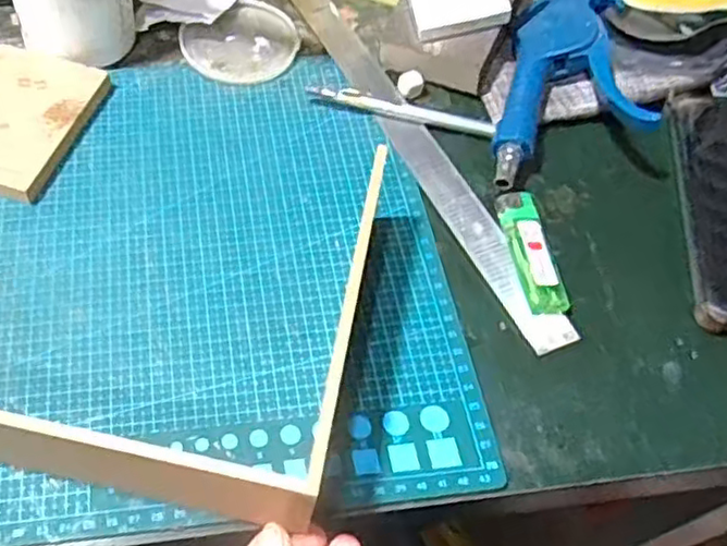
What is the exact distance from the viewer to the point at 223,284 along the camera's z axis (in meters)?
0.365

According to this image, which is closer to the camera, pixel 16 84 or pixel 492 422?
pixel 492 422

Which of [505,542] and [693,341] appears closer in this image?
[693,341]

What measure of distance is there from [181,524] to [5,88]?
287mm

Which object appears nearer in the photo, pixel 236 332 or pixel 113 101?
pixel 236 332

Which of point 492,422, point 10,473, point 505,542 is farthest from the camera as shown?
point 505,542

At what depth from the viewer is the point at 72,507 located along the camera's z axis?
290mm

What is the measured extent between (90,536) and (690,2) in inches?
18.07

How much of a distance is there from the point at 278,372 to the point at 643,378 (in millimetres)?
186

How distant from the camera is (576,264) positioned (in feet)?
1.355

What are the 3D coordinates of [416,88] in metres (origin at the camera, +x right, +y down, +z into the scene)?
(0.032, -0.118, 0.466)

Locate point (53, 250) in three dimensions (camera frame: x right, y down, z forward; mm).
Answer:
(-169, -13, 363)

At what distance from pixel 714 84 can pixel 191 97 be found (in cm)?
33.2

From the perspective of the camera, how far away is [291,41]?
1.572 ft

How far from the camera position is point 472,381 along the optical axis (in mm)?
356

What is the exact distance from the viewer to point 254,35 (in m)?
0.478

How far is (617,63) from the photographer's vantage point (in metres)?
0.495

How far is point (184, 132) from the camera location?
424 millimetres

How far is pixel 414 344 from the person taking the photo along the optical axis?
36.2cm

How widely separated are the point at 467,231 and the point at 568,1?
0.595 ft

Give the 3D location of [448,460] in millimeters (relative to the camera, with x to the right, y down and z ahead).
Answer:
(39, 87, 329)

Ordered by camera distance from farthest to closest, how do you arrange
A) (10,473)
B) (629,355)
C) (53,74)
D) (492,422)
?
1. (53,74)
2. (629,355)
3. (492,422)
4. (10,473)

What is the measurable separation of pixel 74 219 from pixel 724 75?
1.329ft
